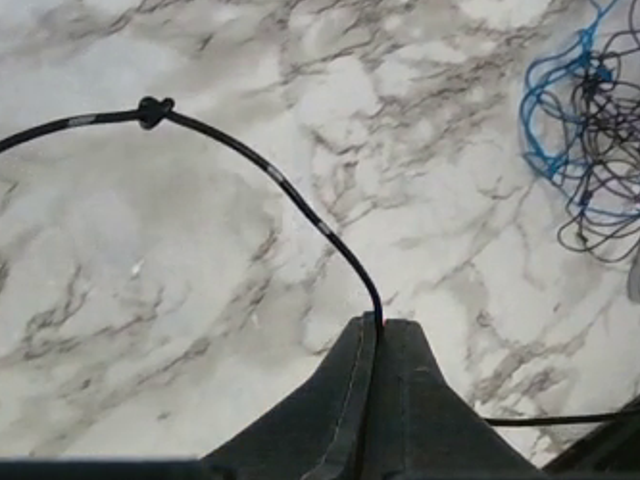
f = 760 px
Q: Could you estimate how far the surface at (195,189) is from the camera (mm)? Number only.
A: 292
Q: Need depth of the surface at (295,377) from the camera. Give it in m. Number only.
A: 0.336
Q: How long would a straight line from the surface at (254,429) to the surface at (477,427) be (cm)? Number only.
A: 2.6
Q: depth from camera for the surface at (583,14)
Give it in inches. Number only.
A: 16.4
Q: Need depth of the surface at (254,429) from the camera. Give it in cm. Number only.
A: 9.1
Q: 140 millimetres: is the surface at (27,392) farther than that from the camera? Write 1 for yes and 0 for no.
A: 1
